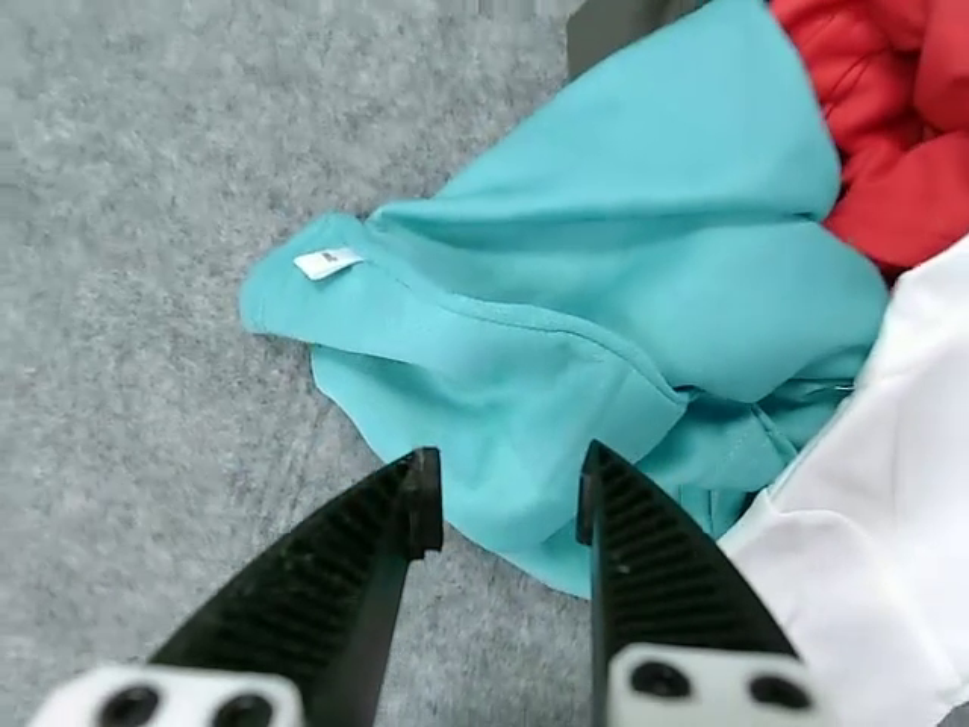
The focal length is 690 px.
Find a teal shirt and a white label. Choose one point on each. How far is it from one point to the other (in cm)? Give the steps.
Teal shirt: at (606, 290), depth ≈ 19.4 cm
White label: at (326, 265), depth ≈ 18.9 cm
Gap in the image plane ≈ 7.8 cm
Depth gap = 19.4 − 18.9 = 0.5 cm
Total distance = √(gap in the image plane² + depth gap²) = √(7.8² + 0.5²) = 7.8 cm
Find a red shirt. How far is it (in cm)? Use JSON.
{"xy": [894, 137], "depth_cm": 19.9}
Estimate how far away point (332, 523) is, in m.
0.108
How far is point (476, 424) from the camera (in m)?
0.198
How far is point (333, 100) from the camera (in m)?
0.247
